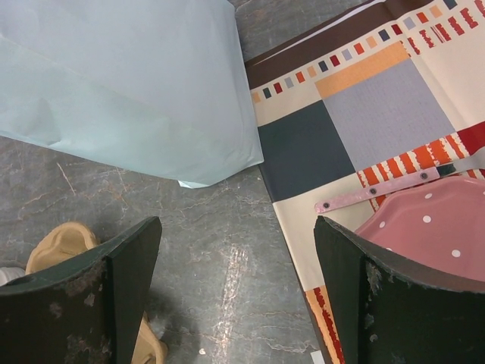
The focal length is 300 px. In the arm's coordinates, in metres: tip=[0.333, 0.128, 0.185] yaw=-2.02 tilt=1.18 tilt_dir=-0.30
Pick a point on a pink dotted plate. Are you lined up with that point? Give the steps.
Pink dotted plate: at (432, 223)
Going straight down, the gripper lands at: (292, 247)
Offset right in the picture ≈ 0.126 m
Offset up in the picture ≈ 0.015 m
Picture right, in the arm's axes = (cos(yaw), sin(yaw)) = (cos(-2.02), sin(-2.02)) = (-0.434, -0.901)
Picture up, in the arm's axes = (-sin(yaw), cos(yaw)) = (0.901, -0.434)
Move = offset right × picture right + offset up × picture up = 0.126 × (-0.434, -0.901) + 0.015 × (0.901, -0.434) = (-0.041, -0.120) m
Target = tip + move = (0.333, 0.128) + (-0.041, -0.120) = (0.292, 0.008) m
Distance to move = √((-0.041)² + (-0.120)²) = 0.127 m
Lined up (within 0.02 m)? 0.127 ≥ 0.02, so no
